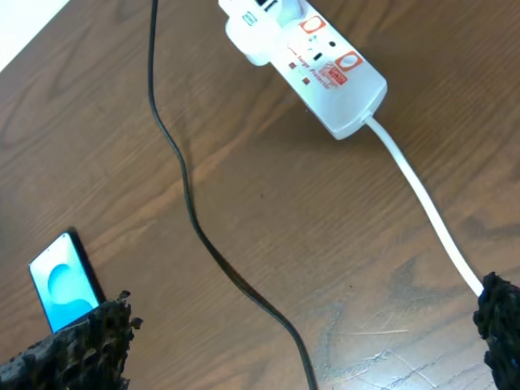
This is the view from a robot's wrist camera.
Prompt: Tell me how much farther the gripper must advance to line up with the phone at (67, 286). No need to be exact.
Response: 24 centimeters.

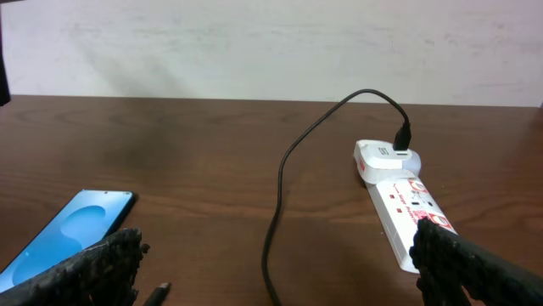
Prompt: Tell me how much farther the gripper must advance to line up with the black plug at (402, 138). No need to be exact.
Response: 23 centimeters.

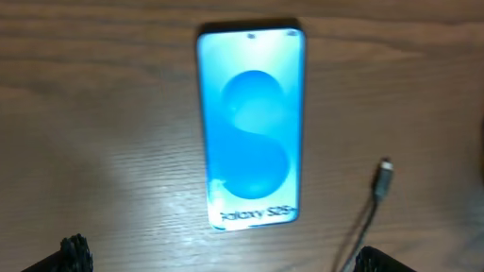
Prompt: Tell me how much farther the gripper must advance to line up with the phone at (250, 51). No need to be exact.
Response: 15 centimeters.

